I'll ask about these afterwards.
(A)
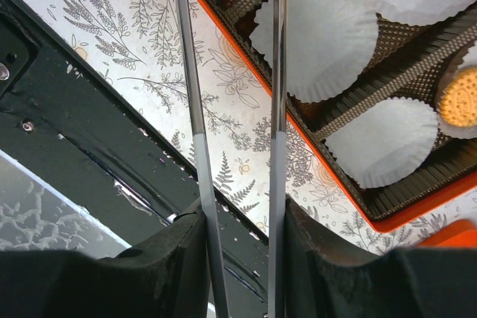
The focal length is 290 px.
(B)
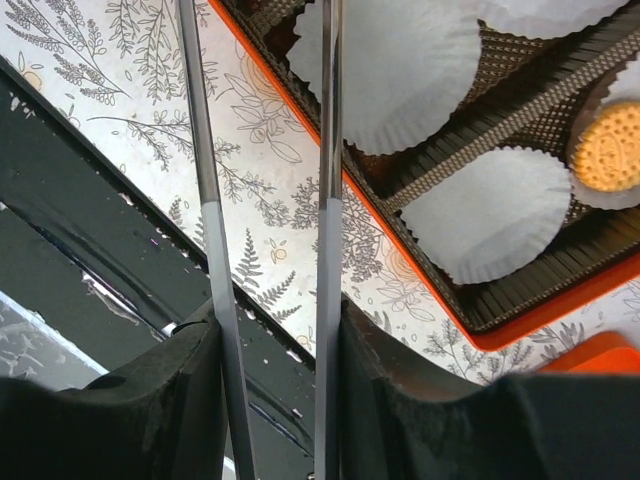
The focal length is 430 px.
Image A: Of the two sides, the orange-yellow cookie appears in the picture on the right.
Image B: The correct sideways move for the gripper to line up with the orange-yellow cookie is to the right.
